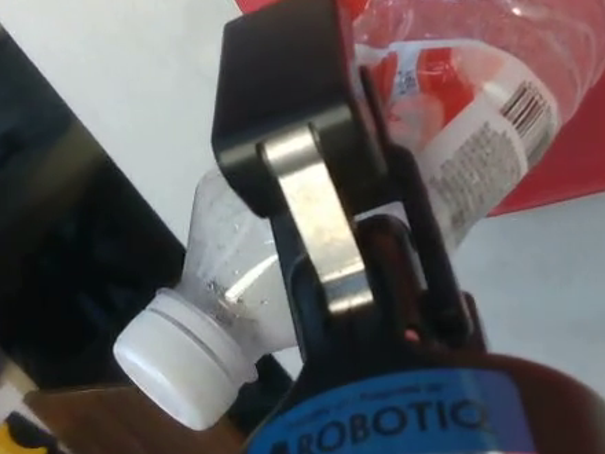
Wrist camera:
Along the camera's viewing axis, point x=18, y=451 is 115.8 centimeters out.
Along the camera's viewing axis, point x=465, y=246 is 45.1 centimeters out.
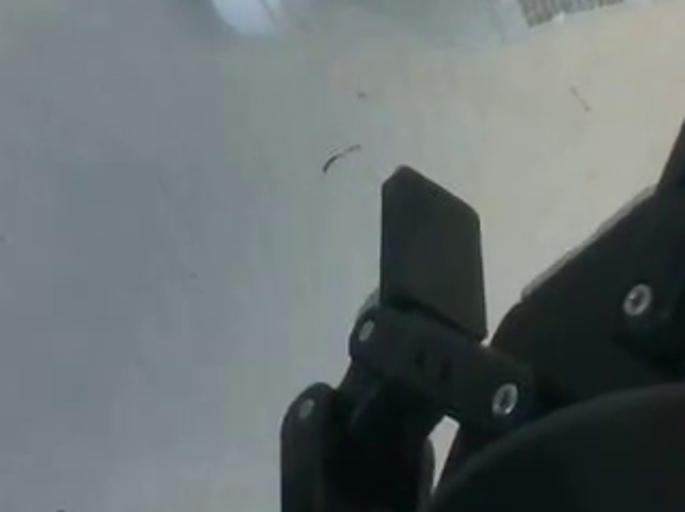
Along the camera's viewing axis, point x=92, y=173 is 42.2 centimeters out.
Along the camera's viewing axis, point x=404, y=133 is 40.5 centimeters out.
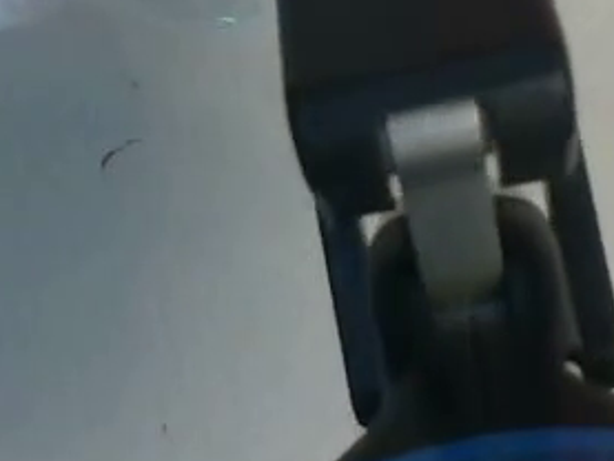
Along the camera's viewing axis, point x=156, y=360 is 45.4 centimeters out.
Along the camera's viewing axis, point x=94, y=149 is 39.5 centimeters out.
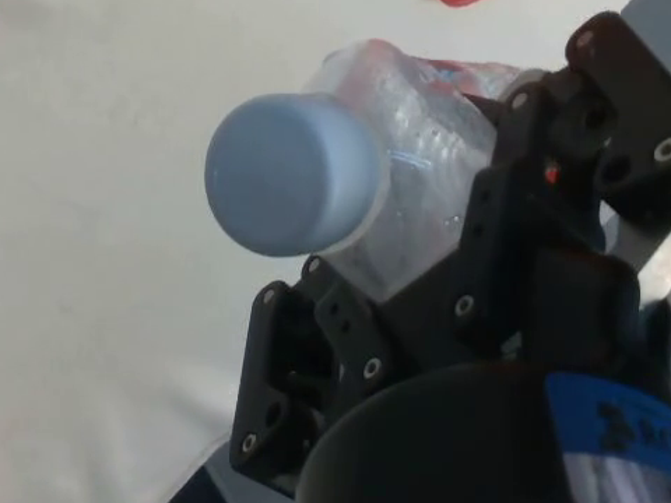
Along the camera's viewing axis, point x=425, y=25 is 61.0 centimeters out.
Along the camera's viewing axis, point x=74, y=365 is 64.2 centimeters out.
